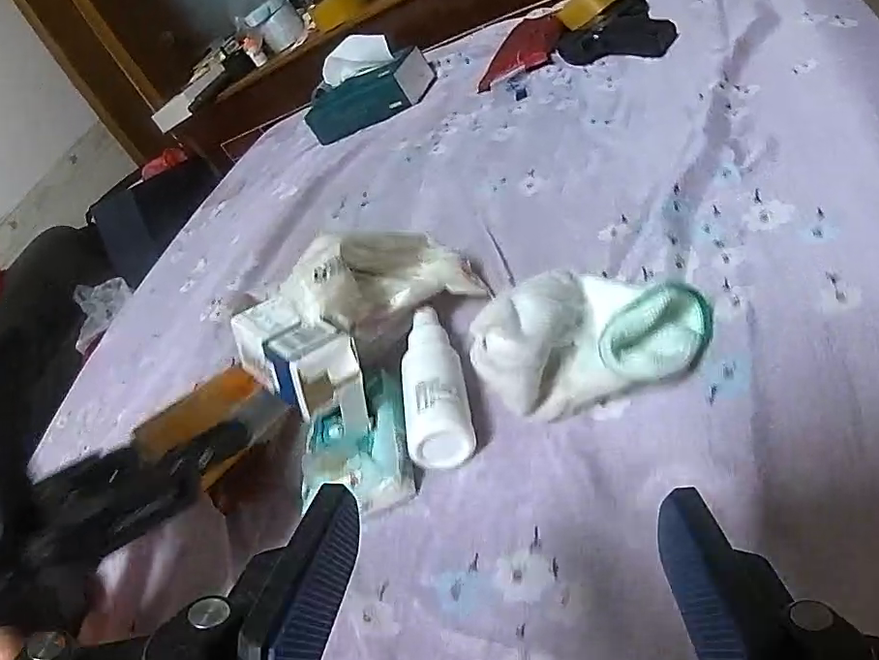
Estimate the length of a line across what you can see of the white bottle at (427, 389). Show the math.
Real span ≈ 2.9 cm
Opposite edges: (402, 394), (465, 382)
Span in pixels = sqrt((465 - 402)^2 + (394 - 382)^2) = 64 px
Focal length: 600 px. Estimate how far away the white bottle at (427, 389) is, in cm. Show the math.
Distance = focal length * real span / span in pixels = 600 * 2.9 / 64 = 27.2 cm
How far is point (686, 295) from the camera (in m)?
0.24
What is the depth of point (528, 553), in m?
0.22
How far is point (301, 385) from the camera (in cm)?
26.9
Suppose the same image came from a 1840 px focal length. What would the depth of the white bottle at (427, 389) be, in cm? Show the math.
Distance = focal length * real span / span in pixels = 1840 * 2.9 / 64 = 83.4 cm
